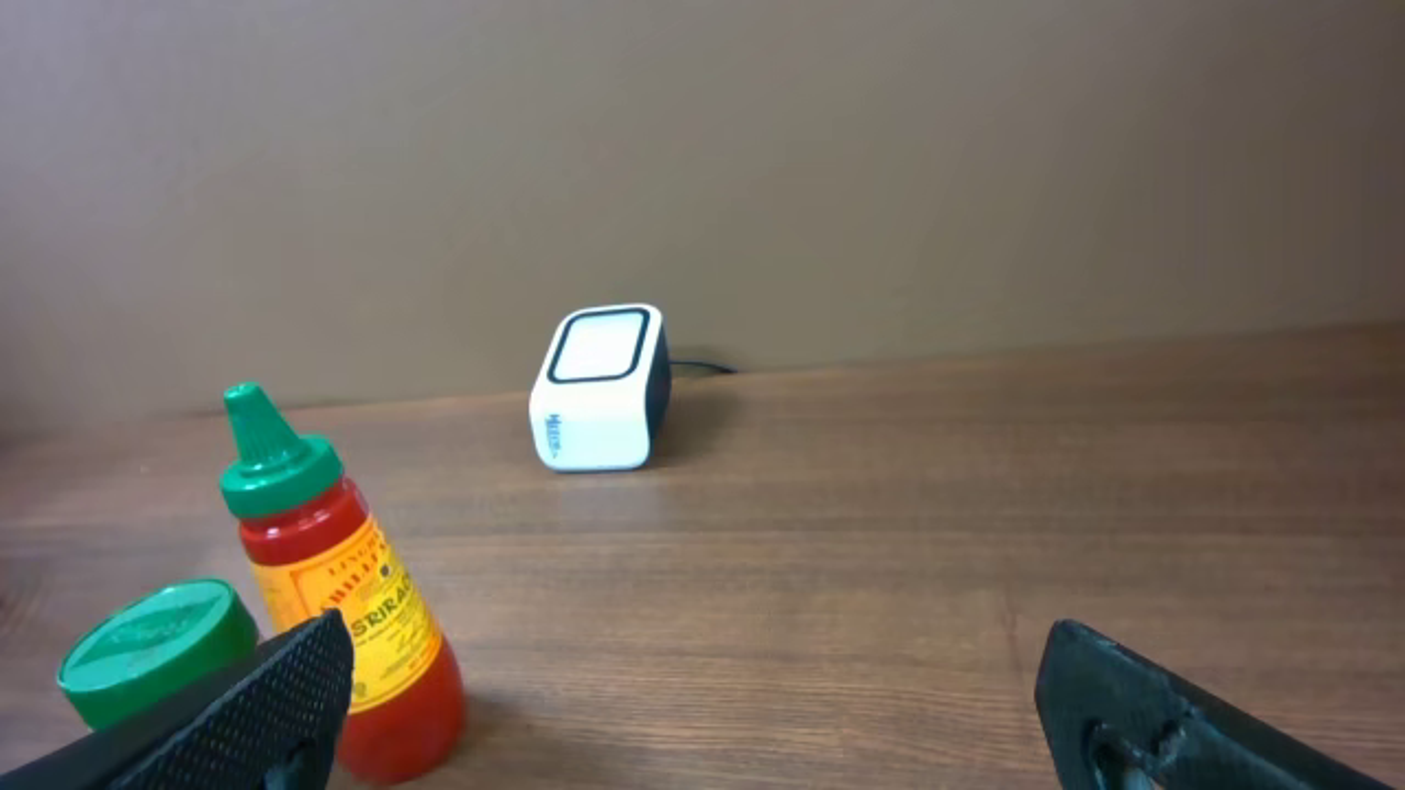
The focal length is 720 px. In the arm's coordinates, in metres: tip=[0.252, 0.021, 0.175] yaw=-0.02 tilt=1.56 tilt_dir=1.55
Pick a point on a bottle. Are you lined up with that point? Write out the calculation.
Bottle: at (319, 551)
Going straight down, the gripper lands: below the image
Error right in the image ≈ -0.153 m
Error up in the image ≈ 0.141 m
Image right, in the arm's axes = (cos(yaw), sin(yaw)) = (cos(-0.02), sin(-0.02)) = (1.000, -0.020)
Image up, in the arm's axes = (-sin(yaw), cos(yaw)) = (0.020, 1.000)
Move = error right × image right + error up × image up = -0.153 × (1.000, -0.020) + 0.141 × (0.020, 1.000) = (-0.150, 0.144) m
Target = tip + move = (0.252, 0.021) + (-0.150, 0.144) = (0.102, 0.165) m
Length of the move = √((-0.150)² + 0.144²) = 0.208 m
Lined up (within 0.02 m)? 0.208 ≥ 0.02, so no
